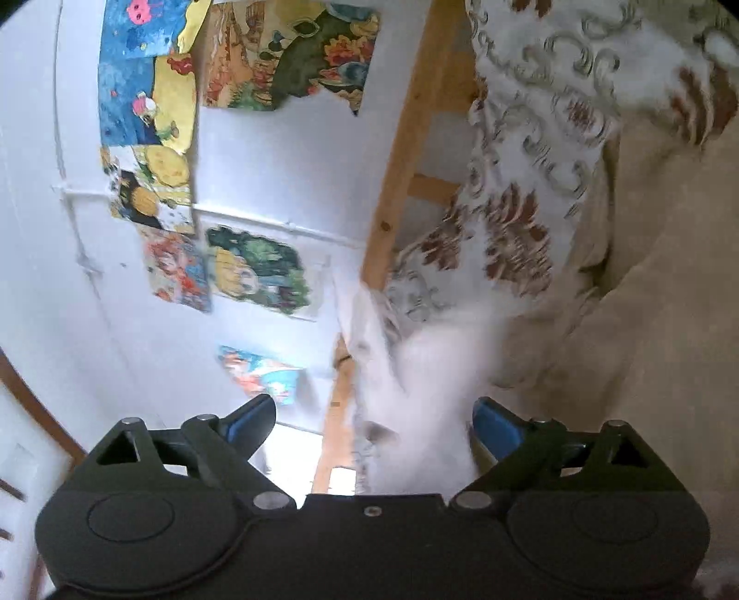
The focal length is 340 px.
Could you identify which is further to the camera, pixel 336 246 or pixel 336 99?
pixel 336 246

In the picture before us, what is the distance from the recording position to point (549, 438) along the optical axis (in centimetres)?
7.6

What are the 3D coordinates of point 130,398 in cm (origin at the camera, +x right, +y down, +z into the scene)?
(-149.0, 48.4, 168.5)

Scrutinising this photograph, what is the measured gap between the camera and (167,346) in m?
1.249

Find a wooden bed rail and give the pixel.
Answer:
(402,139)

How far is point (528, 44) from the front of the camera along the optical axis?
0.887 feet

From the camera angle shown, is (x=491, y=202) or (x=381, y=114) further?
(x=381, y=114)

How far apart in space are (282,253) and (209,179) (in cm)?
27.8

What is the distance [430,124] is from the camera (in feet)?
1.853

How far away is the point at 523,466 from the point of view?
6.5cm

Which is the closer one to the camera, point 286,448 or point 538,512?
point 538,512

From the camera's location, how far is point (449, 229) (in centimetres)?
63.8

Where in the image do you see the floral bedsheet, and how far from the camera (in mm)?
(531,185), 360 mm

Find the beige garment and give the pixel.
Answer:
(670, 277)

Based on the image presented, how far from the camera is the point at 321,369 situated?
118.7 centimetres

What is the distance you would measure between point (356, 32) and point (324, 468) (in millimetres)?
957

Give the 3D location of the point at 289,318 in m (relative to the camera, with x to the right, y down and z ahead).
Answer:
(-0.258, 0.000, 1.036)

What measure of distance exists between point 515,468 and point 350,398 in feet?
2.906

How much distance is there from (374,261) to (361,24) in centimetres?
52.7

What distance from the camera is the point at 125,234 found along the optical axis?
2.901 ft
